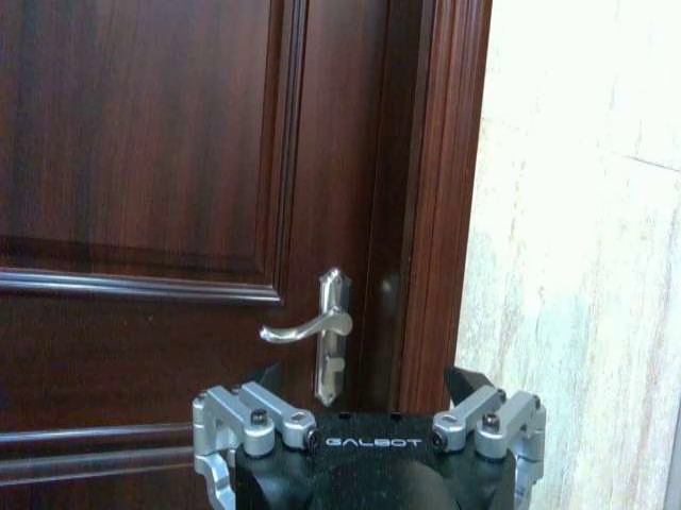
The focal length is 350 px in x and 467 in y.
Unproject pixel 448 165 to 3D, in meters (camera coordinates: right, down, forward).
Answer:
(0.116, -0.078, 0.398)

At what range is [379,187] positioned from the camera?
474 mm

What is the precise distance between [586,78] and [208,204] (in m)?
0.52

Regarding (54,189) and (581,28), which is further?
(581,28)

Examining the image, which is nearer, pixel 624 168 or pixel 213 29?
pixel 213 29

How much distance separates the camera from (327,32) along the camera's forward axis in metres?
0.45

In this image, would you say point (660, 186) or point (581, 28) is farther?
point (660, 186)

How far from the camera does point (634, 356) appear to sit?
550 mm

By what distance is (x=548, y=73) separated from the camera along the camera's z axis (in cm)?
45.2

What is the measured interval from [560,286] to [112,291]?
22.71 inches

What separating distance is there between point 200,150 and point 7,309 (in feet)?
0.78

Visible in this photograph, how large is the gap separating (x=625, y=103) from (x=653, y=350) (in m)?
0.30

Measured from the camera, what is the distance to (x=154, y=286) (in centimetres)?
41.2

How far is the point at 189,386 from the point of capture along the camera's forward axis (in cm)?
43.5

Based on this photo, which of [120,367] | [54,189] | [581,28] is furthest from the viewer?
[581,28]

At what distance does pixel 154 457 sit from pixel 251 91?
0.36 meters

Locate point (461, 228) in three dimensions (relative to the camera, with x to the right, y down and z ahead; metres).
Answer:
(0.132, -0.023, 0.403)

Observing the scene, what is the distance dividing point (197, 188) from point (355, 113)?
21.9 centimetres

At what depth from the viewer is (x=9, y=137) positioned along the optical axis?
0.36 m

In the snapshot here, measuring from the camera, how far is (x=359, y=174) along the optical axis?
1.586ft

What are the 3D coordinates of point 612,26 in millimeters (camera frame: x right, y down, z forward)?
(367, -238, 482)

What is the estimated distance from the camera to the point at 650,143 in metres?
0.53

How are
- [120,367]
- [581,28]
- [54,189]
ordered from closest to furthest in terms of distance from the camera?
1. [54,189]
2. [120,367]
3. [581,28]
